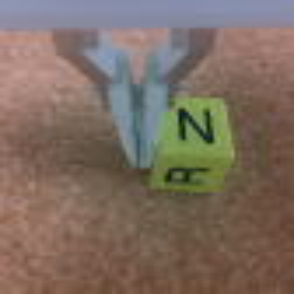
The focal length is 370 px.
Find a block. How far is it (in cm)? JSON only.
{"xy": [187, 148], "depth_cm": 17.6}
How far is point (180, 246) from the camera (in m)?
0.173
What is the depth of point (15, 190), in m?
0.183
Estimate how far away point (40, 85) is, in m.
0.221
